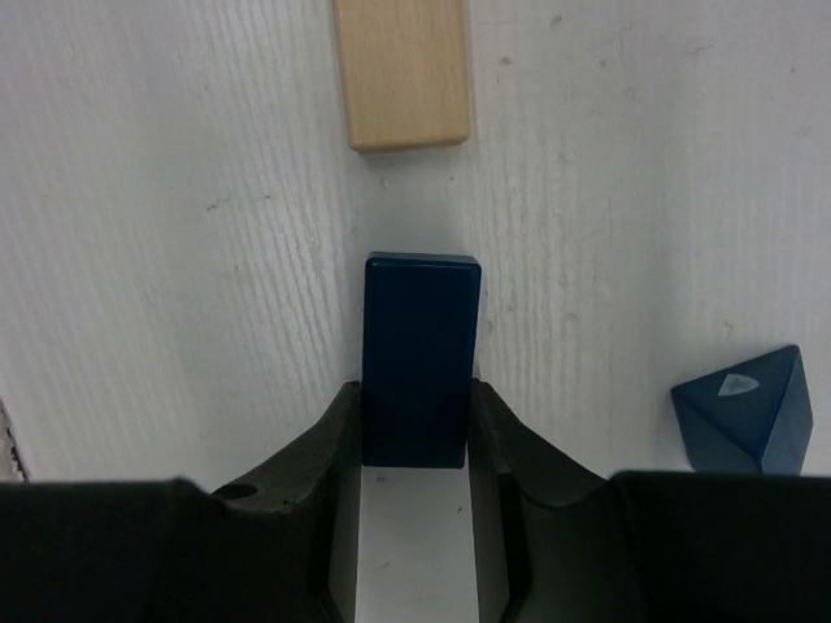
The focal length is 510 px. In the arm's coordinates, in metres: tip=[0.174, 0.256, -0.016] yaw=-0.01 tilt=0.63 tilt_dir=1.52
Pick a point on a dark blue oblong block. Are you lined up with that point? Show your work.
Dark blue oblong block: pixel (418, 357)
Going straight down, the gripper lands at: (421, 381)
Gap right in the picture ≈ -0.001 m
Gap up in the picture ≈ 0.011 m
Picture right, in the arm's axes = (cos(yaw), sin(yaw)) = (cos(-0.01), sin(-0.01)) = (1.000, -0.010)
Picture up, in the arm's axes = (-sin(yaw), cos(yaw)) = (0.010, 1.000)
Move = gap right · picture right + gap up · picture up = -0.001 · (1.000, -0.010) + 0.011 · (0.010, 1.000) = (-0.001, 0.011) m
Target = tip + move = (0.174, 0.256) + (-0.001, 0.011) = (0.173, 0.267) m
Distance to move = √((-0.001)² + 0.011²) = 0.011 m
Lined up (within 0.02 m)? 0.011 < 0.02, so yes
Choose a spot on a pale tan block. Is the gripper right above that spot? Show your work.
Pale tan block: pixel (400, 72)
Going straight down, the gripper lands at: (421, 381)
Gap right in the picture ≈ -0.005 m
Gap up in the picture ≈ 0.081 m
Picture right, in the arm's axes = (cos(yaw), sin(yaw)) = (cos(-0.01), sin(-0.01)) = (1.000, -0.010)
Picture up, in the arm's axes = (-sin(yaw), cos(yaw)) = (0.010, 1.000)
Move = gap right · picture right + gap up · picture up = -0.005 · (1.000, -0.010) + 0.081 · (0.010, 1.000) = (-0.004, 0.081) m
Target = tip + move = (0.174, 0.256) + (-0.004, 0.081) = (0.170, 0.337) m
Distance to move = √((-0.004)² + 0.081²) = 0.081 m
Lined up (within 0.02 m)? 0.081 ≥ 0.02, so no
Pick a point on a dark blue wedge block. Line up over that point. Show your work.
Dark blue wedge block: pixel (743, 422)
Going straight down, the gripper lands at: (421, 381)
Gap right in the picture ≈ 0.085 m
Gap up in the picture ≈ -0.006 m
Picture right, in the arm's axes = (cos(yaw), sin(yaw)) = (cos(-0.01), sin(-0.01)) = (1.000, -0.010)
Picture up, in the arm's axes = (-sin(yaw), cos(yaw)) = (0.010, 1.000)
Move = gap right · picture right + gap up · picture up = 0.085 · (1.000, -0.010) + (-0.006) · (0.010, 1.000) = (0.085, -0.007) m
Target = tip + move = (0.174, 0.256) + (0.085, -0.007) = (0.259, 0.249) m
Distance to move = √(0.085² + (-0.007)²) = 0.085 m
Already lined up (within 0.02 m)? 0.085 ≥ 0.02, so no
